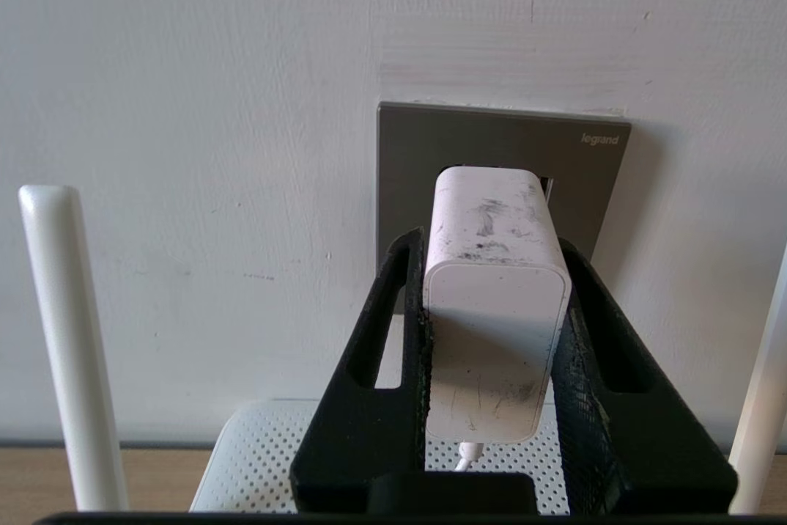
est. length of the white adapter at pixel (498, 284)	70 mm.
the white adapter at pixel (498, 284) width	29 mm.
